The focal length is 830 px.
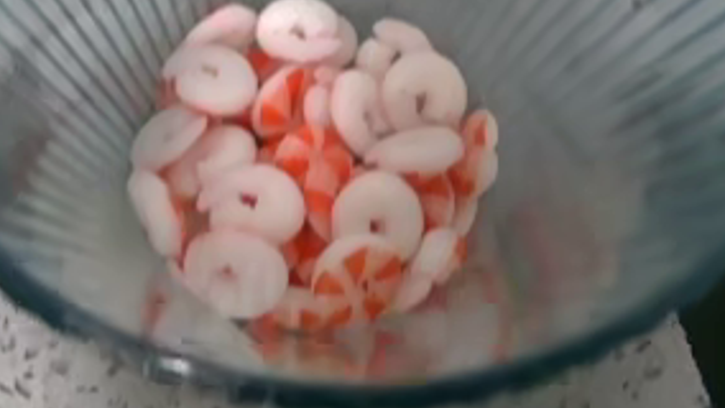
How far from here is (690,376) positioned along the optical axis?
0.17 metres

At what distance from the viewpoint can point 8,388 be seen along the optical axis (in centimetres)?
15.8

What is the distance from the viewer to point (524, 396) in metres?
0.17

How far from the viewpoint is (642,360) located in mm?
172

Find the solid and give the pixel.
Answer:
[315,164]

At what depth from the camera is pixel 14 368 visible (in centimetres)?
15.9
